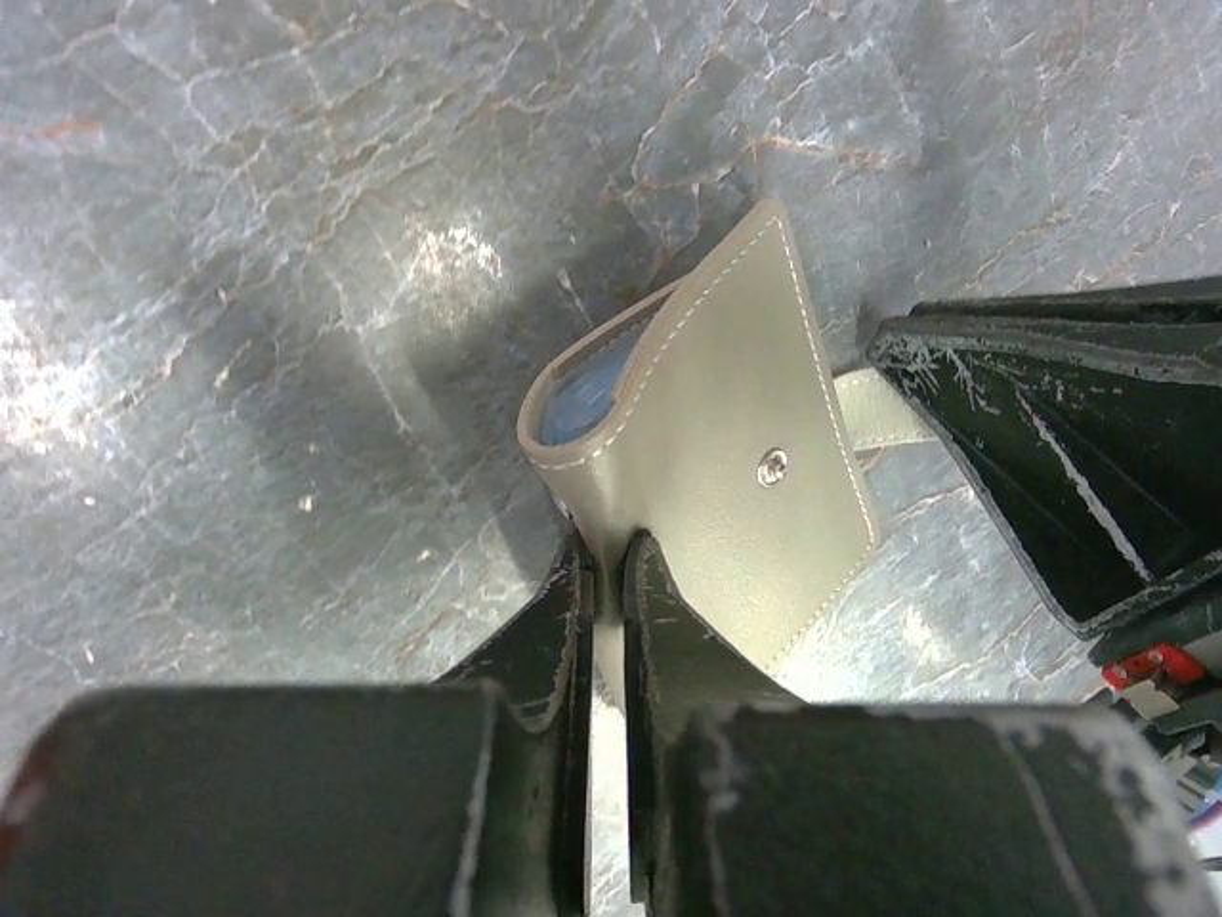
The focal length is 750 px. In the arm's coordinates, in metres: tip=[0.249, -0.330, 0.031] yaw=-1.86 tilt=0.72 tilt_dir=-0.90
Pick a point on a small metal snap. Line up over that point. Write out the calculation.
Small metal snap: at (774, 463)
Spot straight below the gripper: (569, 523)
Gap right in the image ≈ 0.041 m
Gap up in the image ≈ 0.014 m
Image right, in the arm's axes = (cos(yaw), sin(yaw)) = (cos(-1.86), sin(-1.86)) = (-0.285, -0.958)
Image up, in the arm's axes = (-sin(yaw), cos(yaw)) = (0.958, -0.285)
Move = gap right × image right + gap up × image up = 0.041 × (-0.285, -0.958) + 0.014 × (0.958, -0.285) = (0.002, -0.043) m
Target = tip + move = (0.249, -0.330) + (0.002, -0.043) = (0.251, -0.373) m
Length of the move = √(0.002² + (-0.043)²) = 0.043 m
Lined up before the move (within 0.02 m)? 0.043 ≥ 0.02, so no
